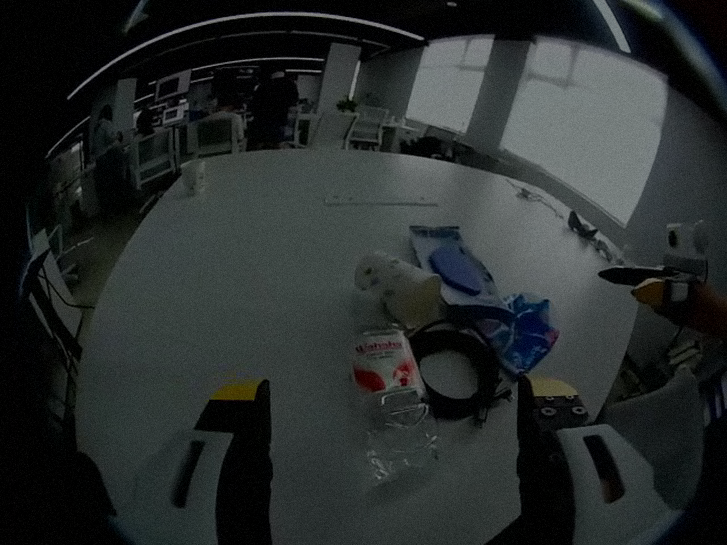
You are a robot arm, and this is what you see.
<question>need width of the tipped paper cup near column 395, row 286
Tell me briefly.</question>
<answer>Around 2.0 inches, I'd say.</answer>
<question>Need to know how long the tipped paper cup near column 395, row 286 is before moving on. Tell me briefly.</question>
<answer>It measures roughly 4.0 inches.</answer>
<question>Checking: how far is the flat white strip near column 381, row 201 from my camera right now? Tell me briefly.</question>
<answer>Depth: 20.9 inches.</answer>
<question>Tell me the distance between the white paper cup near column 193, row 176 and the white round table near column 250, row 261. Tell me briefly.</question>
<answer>Close to 14.1 inches.</answer>
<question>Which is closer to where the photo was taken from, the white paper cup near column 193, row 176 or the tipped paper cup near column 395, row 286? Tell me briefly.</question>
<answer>The tipped paper cup, I think.</answer>
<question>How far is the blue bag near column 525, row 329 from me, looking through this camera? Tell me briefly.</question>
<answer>Its depth is about 11.2 inches.</answer>
